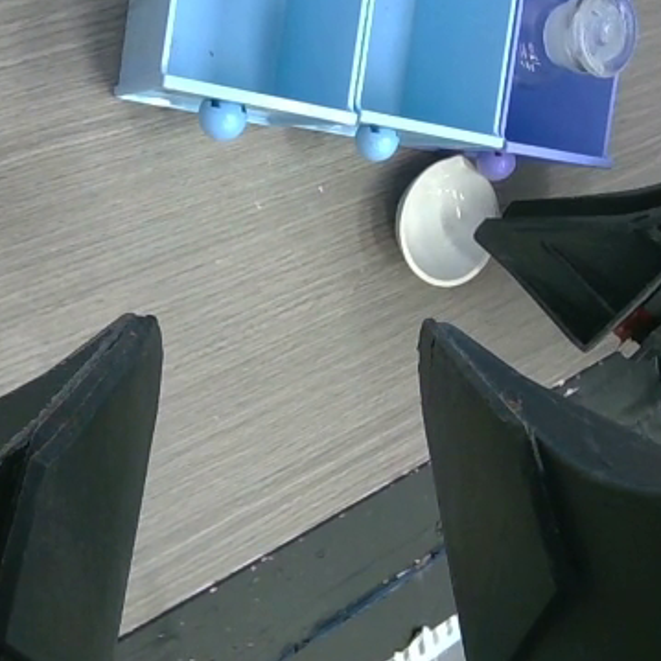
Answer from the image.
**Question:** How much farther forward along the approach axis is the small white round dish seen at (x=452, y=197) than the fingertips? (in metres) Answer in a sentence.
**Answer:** Along the gripper's pointing direction, the small white round dish seen at (x=452, y=197) lies ahead of the fingertips by 0.176 metres.

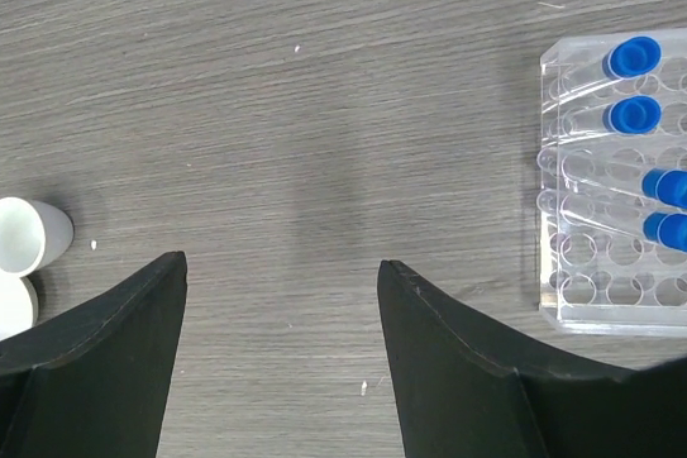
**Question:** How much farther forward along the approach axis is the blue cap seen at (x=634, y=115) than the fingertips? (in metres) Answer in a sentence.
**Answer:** Along the gripper's pointing direction, the blue cap seen at (x=634, y=115) lies ahead of the fingertips by 0.053 metres.

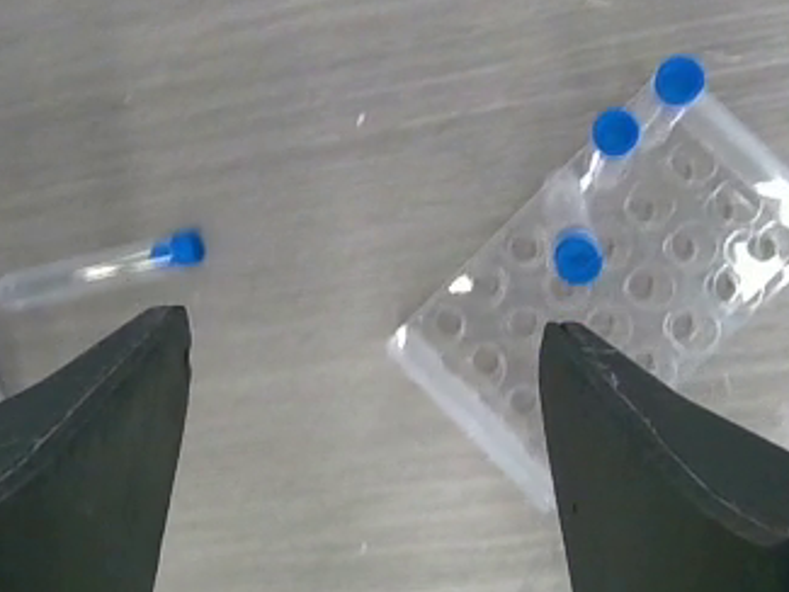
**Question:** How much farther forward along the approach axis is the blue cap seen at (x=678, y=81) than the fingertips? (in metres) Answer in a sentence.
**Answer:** Along the gripper's pointing direction, the blue cap seen at (x=678, y=81) lies ahead of the fingertips by 0.110 metres.

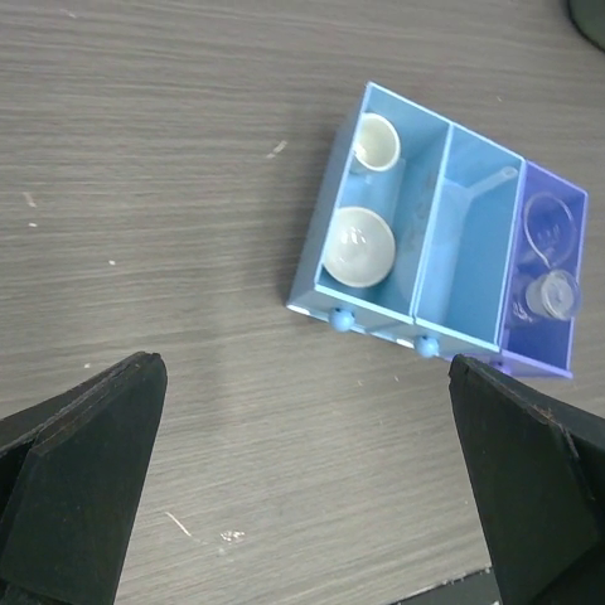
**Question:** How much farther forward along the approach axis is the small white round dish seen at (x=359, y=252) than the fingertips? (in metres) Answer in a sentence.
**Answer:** Along the gripper's pointing direction, the small white round dish seen at (x=359, y=252) lies ahead of the fingertips by 0.201 metres.

